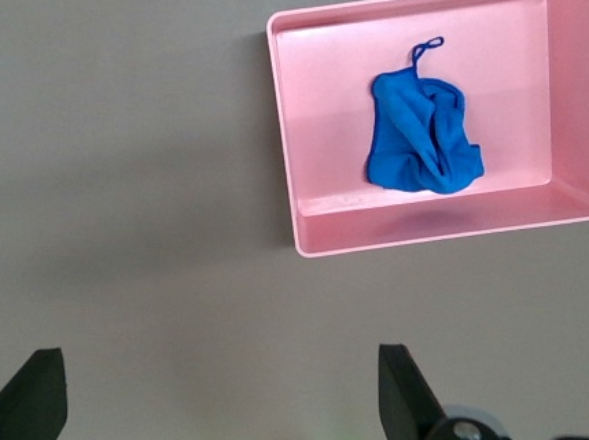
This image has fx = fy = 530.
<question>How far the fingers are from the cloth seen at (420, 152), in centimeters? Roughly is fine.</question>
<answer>42cm</answer>
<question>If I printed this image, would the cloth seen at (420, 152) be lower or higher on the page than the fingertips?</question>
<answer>higher</answer>
